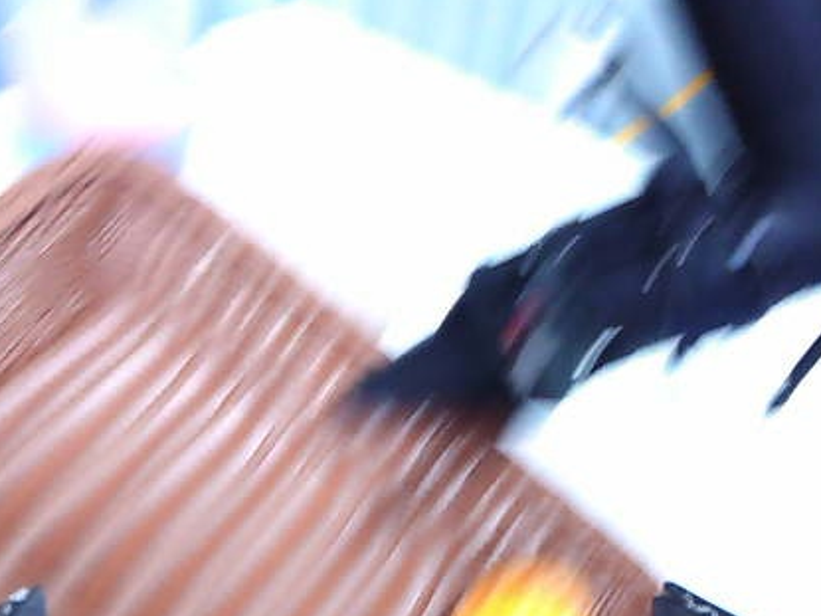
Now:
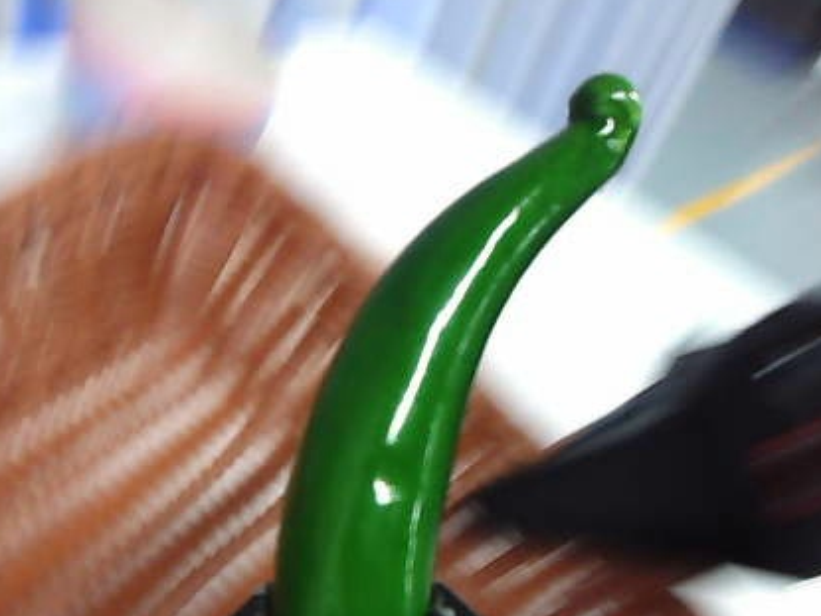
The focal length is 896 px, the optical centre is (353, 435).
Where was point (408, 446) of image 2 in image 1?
moved
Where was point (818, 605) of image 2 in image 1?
[744, 460]
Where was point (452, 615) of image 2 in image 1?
on the gripper
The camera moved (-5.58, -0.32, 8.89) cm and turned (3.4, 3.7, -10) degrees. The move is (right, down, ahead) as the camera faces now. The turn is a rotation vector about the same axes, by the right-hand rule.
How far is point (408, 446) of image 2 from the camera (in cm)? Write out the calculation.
Match in image 1: it moved, so can't triangulate
Estimated depth ≈ 10.9 cm
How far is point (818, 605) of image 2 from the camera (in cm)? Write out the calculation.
Match in image 1: (744, 460)
Lens distortion: small
Corrected for the turn = (744, 460) rotated by (-3.4, -3.7, 10) degrees = (665, 573)
Shift in x = 665 - 818 = -153 px
Pixels from centre = 665 - 353 = 312 px
Depth = (focal length * move right - pixels from centre * move ahead) / shift = (896 * (-5.58) - 312 * 8.89) / (-153) = (-4999.68 - 2773.68) / (-153) = -7773.36 / (-153) = 50.8 cm
